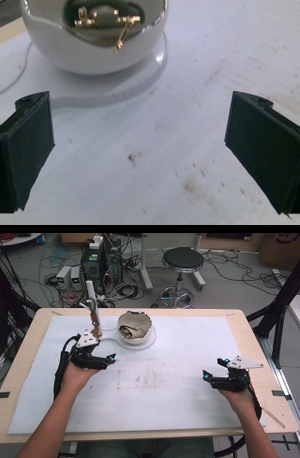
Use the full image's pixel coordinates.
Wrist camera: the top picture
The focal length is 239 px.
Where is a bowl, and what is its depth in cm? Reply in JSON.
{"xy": [94, 54], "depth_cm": 19.6}
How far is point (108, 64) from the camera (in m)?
0.213
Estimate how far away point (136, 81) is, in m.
0.242
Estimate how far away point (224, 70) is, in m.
0.259
